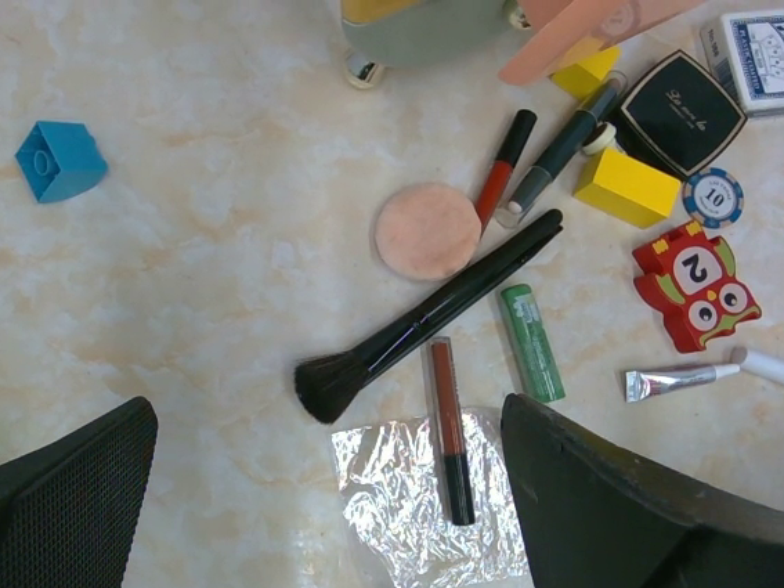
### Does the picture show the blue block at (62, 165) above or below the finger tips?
above

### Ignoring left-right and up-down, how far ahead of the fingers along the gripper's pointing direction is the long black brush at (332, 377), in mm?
~110 millimetres

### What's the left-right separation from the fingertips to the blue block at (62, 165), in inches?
5.5 inches to the left

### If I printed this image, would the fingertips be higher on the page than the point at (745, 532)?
yes

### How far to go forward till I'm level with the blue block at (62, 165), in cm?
~18.4 centimetres

